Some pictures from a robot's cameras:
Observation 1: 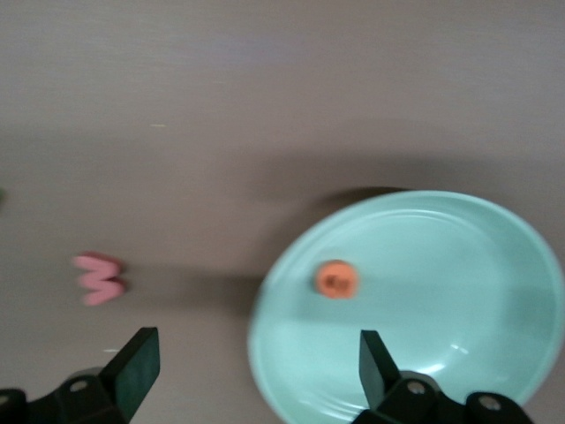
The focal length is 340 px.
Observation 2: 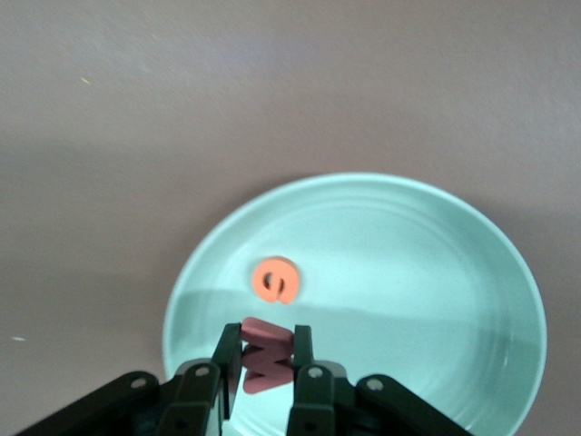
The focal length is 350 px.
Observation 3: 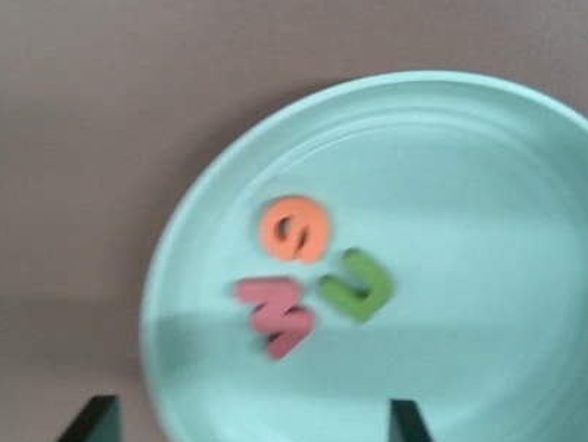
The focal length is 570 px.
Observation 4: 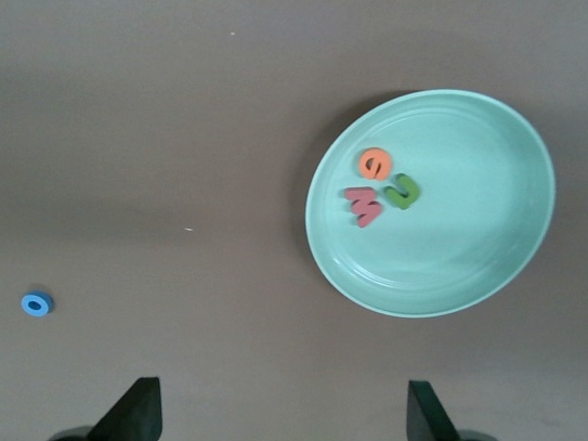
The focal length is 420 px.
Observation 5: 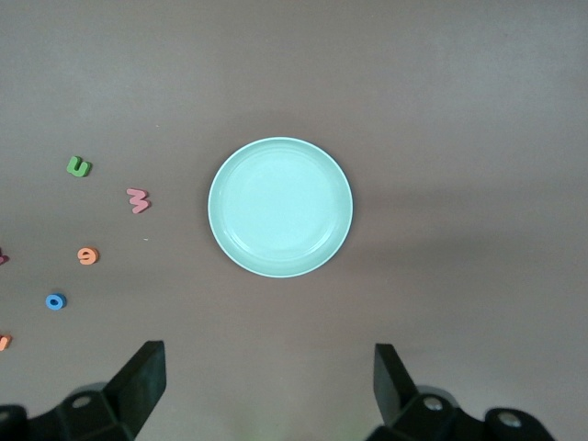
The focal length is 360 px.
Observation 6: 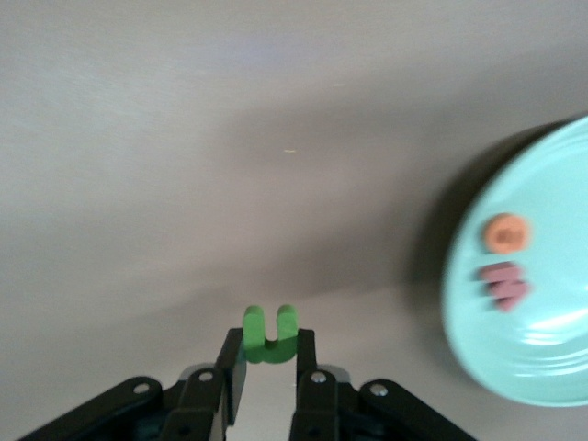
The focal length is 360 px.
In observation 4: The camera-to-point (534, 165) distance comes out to 318 mm.
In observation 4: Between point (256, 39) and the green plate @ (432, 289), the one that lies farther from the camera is the green plate @ (432, 289).
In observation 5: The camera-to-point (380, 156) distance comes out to 502 mm.
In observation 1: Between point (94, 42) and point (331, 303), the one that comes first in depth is point (94, 42).
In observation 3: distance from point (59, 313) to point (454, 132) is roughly 174 mm
